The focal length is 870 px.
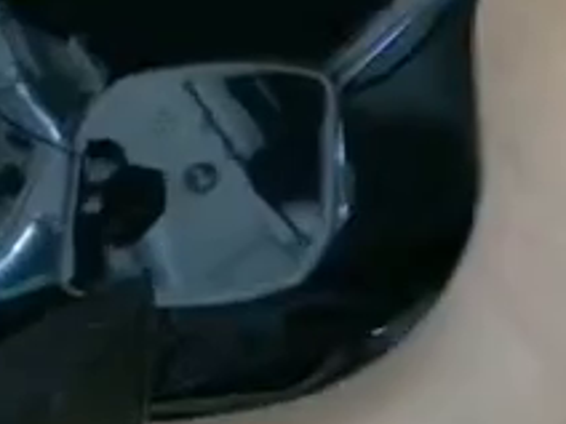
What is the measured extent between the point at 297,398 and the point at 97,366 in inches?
1.90

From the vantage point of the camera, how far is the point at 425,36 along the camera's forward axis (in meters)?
0.136

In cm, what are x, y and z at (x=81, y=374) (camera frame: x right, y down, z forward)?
(-1.8, 1.5, 8.0)

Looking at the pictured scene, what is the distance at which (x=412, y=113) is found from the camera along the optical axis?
13.3 cm

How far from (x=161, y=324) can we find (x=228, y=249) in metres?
0.014

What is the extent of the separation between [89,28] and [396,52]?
0.050 meters

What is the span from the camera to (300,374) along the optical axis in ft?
0.404

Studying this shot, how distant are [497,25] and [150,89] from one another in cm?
6.7

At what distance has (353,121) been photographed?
0.132m

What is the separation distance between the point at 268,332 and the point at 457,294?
0.116ft

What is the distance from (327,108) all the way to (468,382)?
4.8cm

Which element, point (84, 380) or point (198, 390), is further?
point (198, 390)

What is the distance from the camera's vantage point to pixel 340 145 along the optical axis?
13.1cm

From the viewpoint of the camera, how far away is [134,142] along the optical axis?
0.133 meters

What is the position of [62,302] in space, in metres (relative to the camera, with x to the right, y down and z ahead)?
(-0.031, 0.013, 0.124)

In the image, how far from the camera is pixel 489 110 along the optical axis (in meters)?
0.153

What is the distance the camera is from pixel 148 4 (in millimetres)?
140

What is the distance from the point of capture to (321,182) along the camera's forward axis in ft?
0.423

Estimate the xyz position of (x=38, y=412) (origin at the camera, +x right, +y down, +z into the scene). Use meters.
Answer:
(-0.020, 0.016, 0.071)
